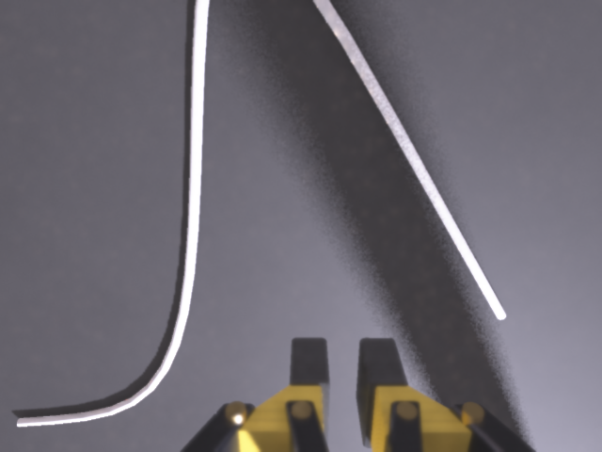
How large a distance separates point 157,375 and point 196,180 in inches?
4.98

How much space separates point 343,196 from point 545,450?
230 millimetres

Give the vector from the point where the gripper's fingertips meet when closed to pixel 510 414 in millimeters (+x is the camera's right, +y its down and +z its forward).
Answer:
(121, 77, 137)

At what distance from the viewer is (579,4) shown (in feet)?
0.544

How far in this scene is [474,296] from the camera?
22.4 centimetres

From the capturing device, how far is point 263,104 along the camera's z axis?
18.3 centimetres

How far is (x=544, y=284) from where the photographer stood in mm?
221

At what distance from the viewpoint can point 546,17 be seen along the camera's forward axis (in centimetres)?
16.8

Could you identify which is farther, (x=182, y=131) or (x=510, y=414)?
(x=510, y=414)

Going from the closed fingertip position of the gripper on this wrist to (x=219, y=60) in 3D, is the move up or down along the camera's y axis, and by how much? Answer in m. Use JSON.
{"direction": "up", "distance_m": 0.114}

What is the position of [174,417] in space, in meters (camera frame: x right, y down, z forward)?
(-0.082, 0.124, 0.265)

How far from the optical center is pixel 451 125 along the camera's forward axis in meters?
0.186

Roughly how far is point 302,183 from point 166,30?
3.45 inches

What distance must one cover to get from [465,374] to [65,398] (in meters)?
0.249

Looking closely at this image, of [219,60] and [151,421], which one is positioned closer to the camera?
[219,60]

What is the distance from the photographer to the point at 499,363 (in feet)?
0.800

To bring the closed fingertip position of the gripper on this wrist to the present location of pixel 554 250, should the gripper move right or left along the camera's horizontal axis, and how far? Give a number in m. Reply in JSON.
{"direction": "right", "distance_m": 0.119}

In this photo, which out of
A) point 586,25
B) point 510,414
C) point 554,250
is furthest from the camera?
point 510,414

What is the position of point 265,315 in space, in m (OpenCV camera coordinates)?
(-0.020, 0.051, 0.231)

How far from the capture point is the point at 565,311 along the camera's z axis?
0.228m

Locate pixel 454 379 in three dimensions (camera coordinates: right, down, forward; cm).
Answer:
(9.4, 9.3, 24.9)

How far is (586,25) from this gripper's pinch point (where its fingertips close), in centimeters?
17.0

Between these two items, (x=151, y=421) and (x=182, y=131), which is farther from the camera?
(x=151, y=421)

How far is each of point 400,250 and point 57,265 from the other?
18.1cm

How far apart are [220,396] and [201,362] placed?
0.030 meters

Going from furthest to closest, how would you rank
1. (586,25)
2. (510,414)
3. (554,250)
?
1. (510,414)
2. (554,250)
3. (586,25)

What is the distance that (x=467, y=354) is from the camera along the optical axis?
9.49 inches
